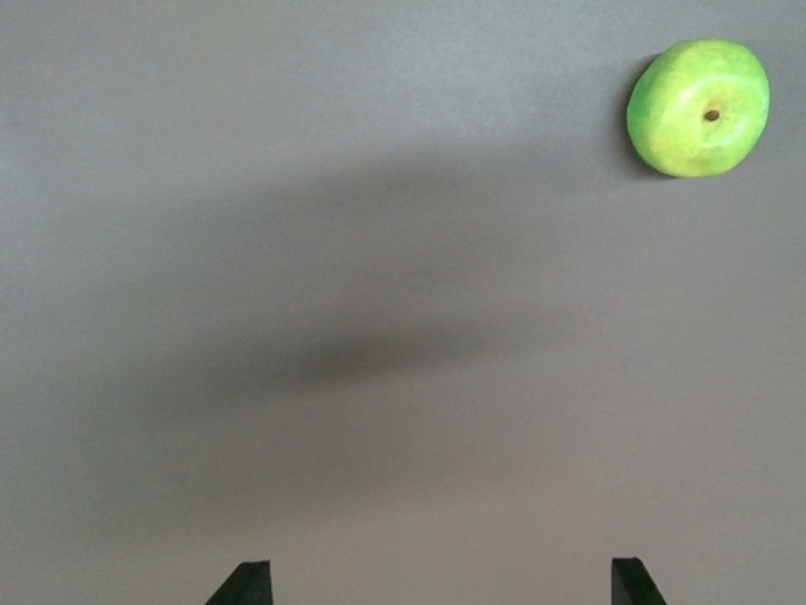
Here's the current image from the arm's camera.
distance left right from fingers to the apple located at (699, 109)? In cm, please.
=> Right: 14.1cm.
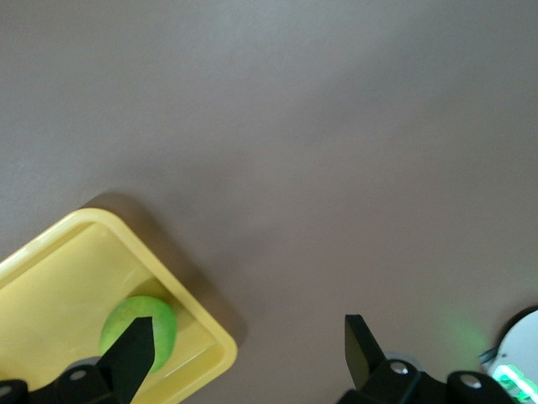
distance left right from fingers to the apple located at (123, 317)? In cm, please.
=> Left: 14.0cm.
